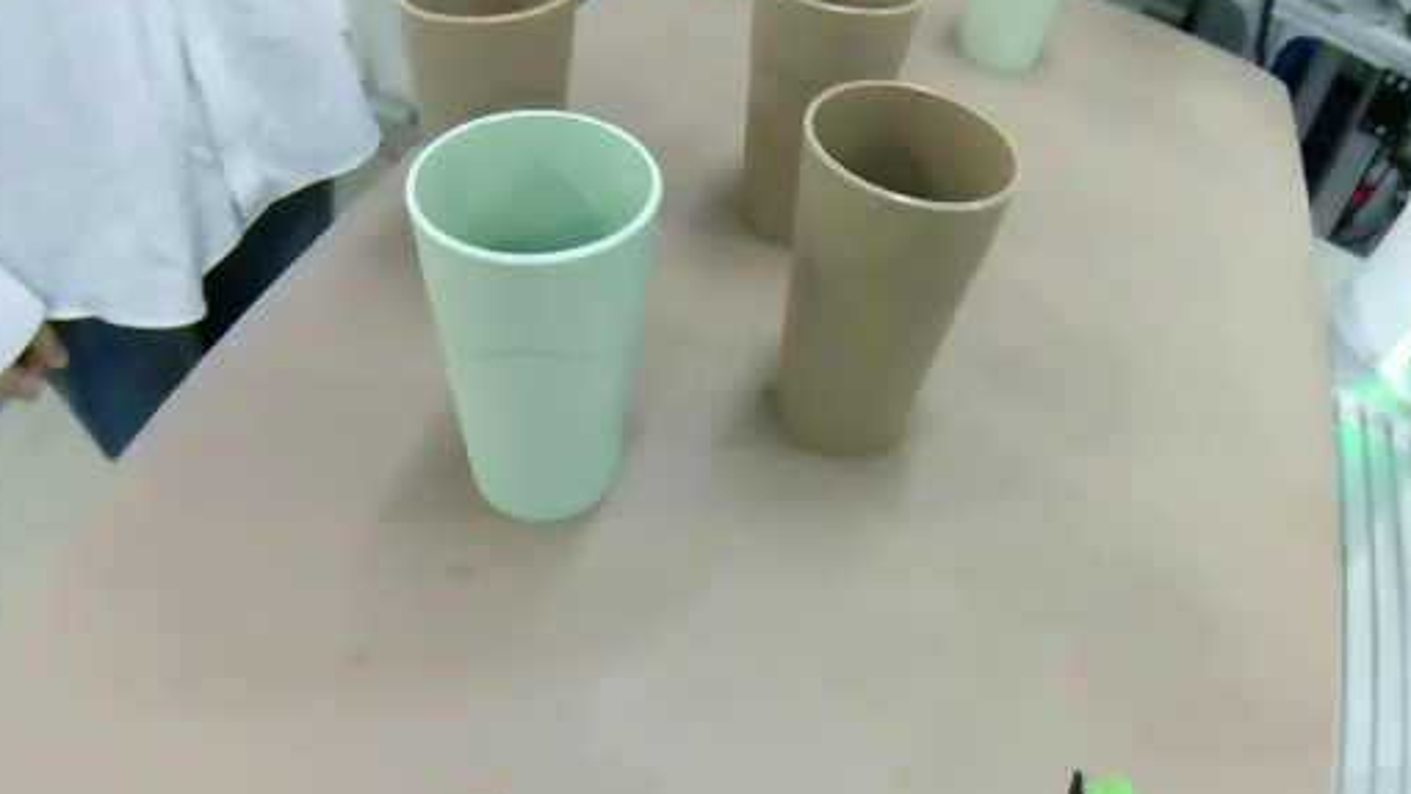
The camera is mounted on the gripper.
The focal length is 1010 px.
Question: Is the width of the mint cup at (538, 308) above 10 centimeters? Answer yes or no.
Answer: no

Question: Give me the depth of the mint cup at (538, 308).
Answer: 12.8 inches

